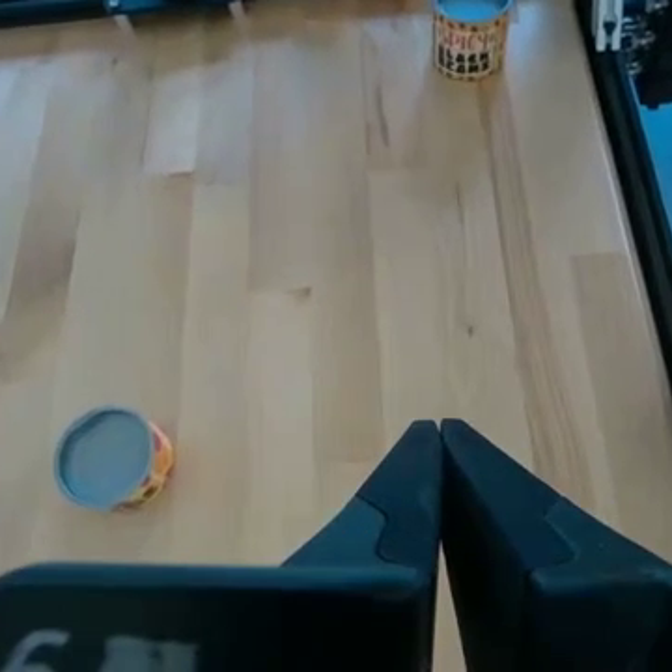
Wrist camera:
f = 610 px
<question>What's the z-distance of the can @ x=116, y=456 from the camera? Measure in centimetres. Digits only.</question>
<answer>37.9</answer>
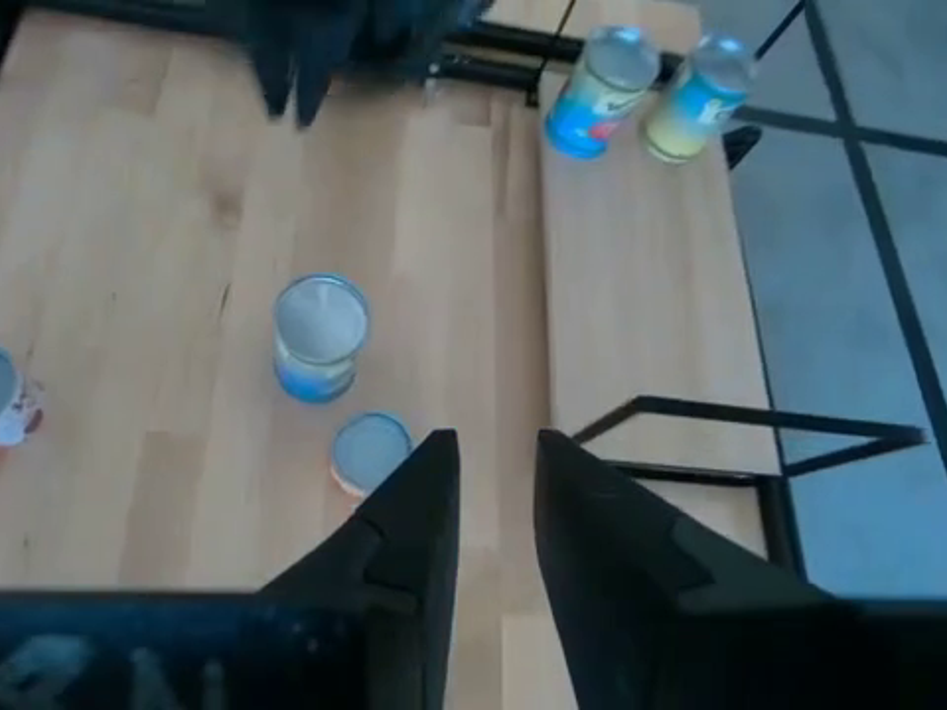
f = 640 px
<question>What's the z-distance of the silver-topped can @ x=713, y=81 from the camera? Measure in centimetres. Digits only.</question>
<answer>55.3</answer>
